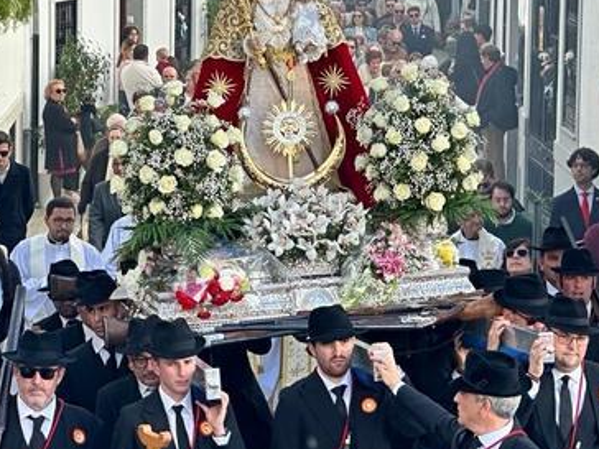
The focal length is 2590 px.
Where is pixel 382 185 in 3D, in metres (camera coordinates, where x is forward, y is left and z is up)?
(13.37, -0.43, 0.20)

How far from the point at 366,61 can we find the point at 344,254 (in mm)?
11576

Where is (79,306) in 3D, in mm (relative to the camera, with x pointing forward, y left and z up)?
(12498, 1059, -397)

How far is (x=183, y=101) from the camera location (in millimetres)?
13263

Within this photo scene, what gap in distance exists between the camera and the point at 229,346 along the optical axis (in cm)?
1263

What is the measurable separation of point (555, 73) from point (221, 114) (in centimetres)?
1184

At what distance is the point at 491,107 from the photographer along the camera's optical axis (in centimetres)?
2556

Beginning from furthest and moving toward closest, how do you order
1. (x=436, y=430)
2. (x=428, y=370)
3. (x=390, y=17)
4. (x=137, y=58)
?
(x=390, y=17), (x=137, y=58), (x=428, y=370), (x=436, y=430)

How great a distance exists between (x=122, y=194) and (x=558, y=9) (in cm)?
1277

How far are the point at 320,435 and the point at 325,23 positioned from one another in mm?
3661

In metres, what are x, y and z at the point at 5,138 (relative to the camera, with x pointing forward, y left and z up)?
(18.69, 2.11, 0.61)

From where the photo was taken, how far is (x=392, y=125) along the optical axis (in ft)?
43.7

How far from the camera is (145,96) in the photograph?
1332 centimetres

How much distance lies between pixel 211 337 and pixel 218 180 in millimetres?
952

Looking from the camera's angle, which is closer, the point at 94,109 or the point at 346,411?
the point at 346,411

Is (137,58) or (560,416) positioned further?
(137,58)

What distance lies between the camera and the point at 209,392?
1065cm

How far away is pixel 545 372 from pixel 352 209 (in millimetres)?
2525

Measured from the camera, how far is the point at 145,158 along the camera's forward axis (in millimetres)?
13051

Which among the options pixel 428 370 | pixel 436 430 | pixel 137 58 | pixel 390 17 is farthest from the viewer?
pixel 390 17

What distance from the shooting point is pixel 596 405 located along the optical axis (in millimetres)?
10987

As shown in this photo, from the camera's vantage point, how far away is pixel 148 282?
13070 millimetres

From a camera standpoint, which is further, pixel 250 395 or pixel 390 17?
pixel 390 17
